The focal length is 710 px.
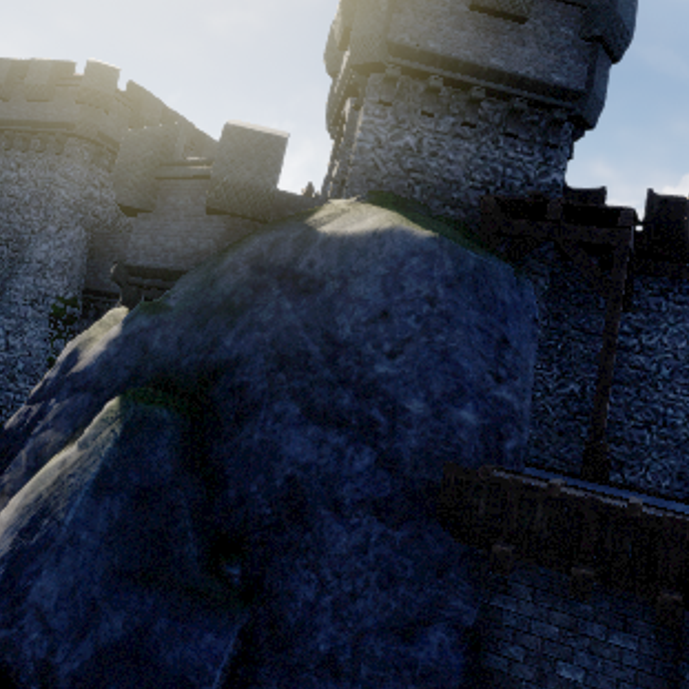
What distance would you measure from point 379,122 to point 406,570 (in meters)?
9.63

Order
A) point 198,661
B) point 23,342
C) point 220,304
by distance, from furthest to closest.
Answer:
point 23,342 > point 220,304 > point 198,661

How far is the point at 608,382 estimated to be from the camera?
13.2m

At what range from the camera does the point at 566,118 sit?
15759 mm

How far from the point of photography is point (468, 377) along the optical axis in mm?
11328

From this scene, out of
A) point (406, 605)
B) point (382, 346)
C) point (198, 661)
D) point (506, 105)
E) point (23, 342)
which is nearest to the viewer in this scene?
point (198, 661)

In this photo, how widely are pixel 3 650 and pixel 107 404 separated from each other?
3.42m

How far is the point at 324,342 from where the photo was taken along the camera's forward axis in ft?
38.4

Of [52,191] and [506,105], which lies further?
[52,191]

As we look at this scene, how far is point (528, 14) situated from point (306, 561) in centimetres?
1247

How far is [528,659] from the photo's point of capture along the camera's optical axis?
32.6ft

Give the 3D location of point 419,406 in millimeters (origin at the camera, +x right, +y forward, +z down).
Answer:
(1144, 11064, 889)

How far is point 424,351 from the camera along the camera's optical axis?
11420 mm

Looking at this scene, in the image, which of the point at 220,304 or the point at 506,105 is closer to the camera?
the point at 220,304

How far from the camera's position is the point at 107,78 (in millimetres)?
28179

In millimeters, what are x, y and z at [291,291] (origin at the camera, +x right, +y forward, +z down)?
(-964, 12774, -1005)

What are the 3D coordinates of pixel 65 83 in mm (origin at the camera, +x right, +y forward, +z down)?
(-11894, 28781, -11146)

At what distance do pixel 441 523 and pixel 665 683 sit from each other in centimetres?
319

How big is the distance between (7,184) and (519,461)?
2676 cm

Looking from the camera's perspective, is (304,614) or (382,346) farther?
(382,346)

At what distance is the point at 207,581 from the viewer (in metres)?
9.81

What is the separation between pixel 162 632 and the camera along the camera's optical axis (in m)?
9.41

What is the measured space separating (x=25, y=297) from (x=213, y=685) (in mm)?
22574
